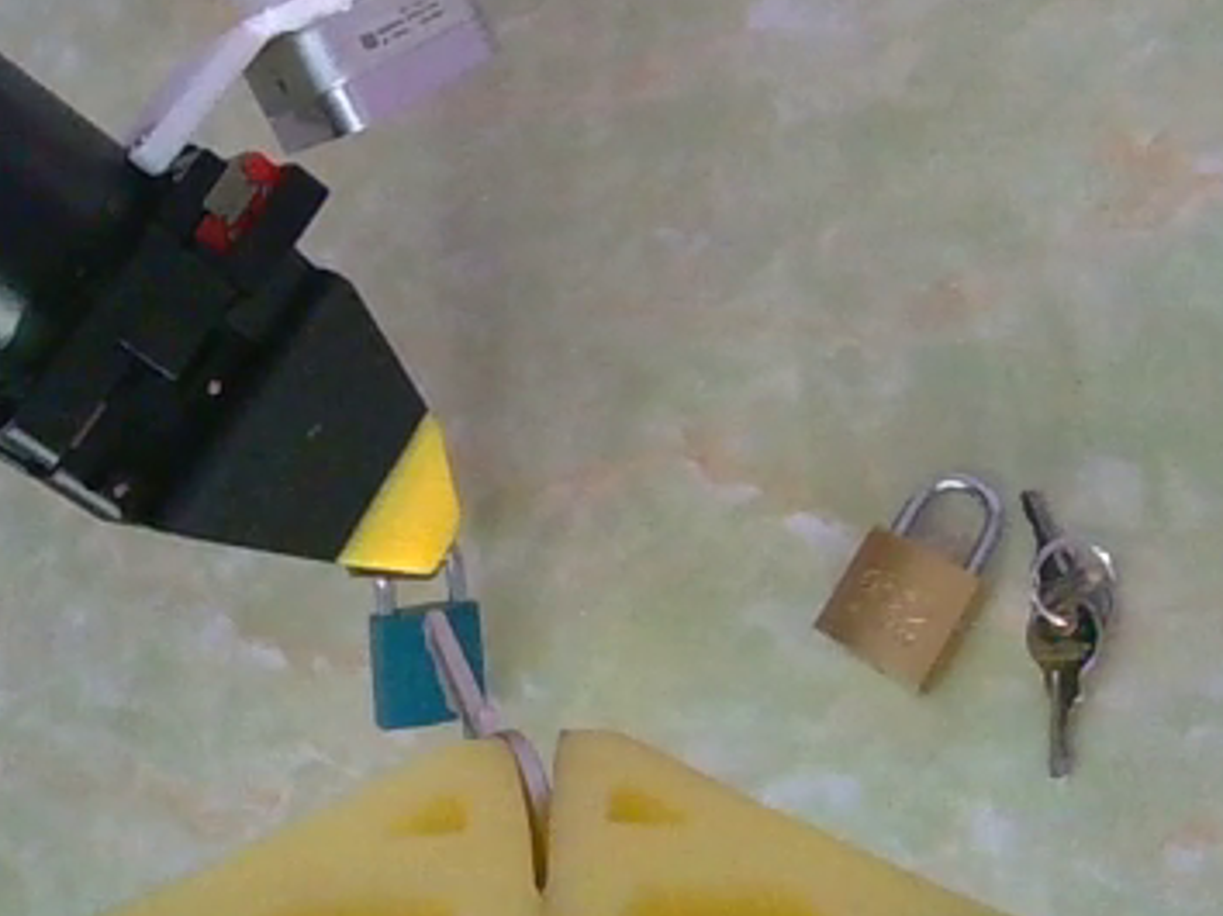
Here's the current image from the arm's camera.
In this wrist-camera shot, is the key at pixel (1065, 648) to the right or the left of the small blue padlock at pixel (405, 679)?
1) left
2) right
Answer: 2)
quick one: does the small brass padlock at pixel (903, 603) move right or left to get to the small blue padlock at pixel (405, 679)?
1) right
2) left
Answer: 2)
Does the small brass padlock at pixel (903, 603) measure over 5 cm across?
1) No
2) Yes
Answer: 1)
